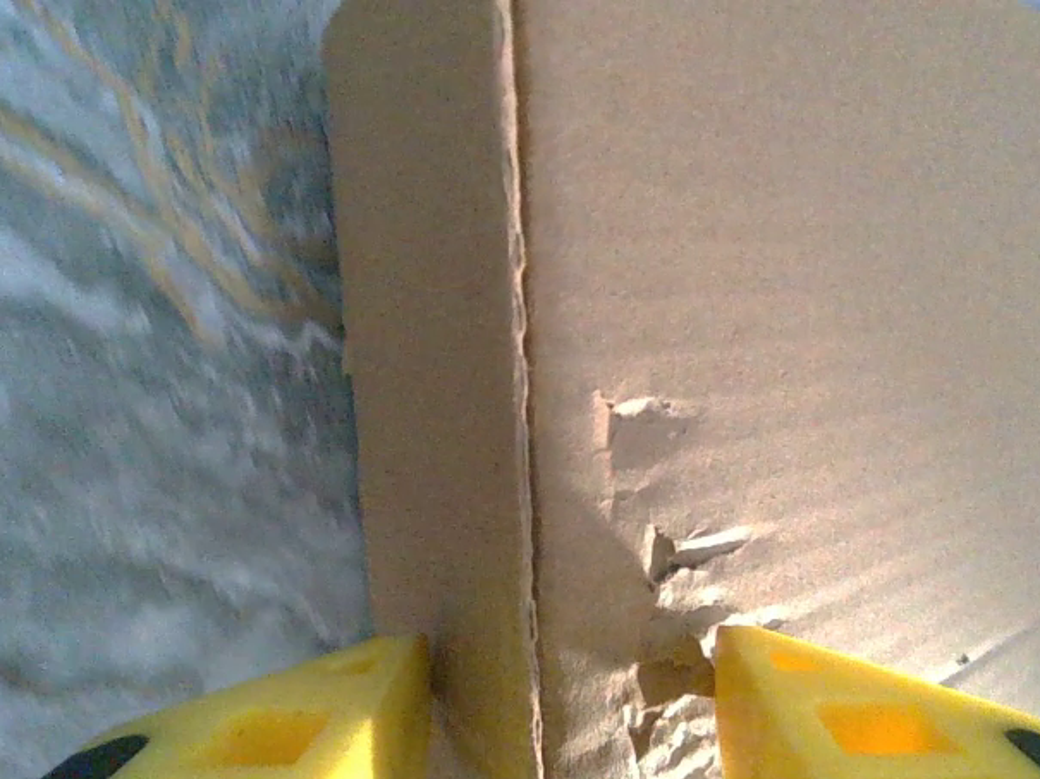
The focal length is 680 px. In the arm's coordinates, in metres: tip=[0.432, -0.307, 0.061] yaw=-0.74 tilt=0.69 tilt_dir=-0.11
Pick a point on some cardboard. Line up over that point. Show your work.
Cardboard: at (765, 374)
Going straight down, the gripper lands at: (568, 667)
Offset right in the picture ≈ 0.032 m
Offset up in the picture ≈ 0.040 m
Picture right, in the arm's axes = (cos(yaw), sin(yaw)) = (cos(-0.74), sin(-0.74)) = (0.738, -0.674)
Picture up, in the arm's axes = (-sin(yaw), cos(yaw)) = (0.674, 0.738)
Move = offset right · picture right + offset up · picture up = 0.032 · (0.738, -0.674) + 0.040 · (0.674, 0.738) = (0.051, 0.008) m
Goal = tip + move = (0.432, -0.307) + (0.051, 0.008) = (0.483, -0.299) m
Distance to move = √(0.051² + 0.008²) = 0.052 m
Lined up to begin with (within 0.02 m)? 0.052 ≥ 0.02, so no
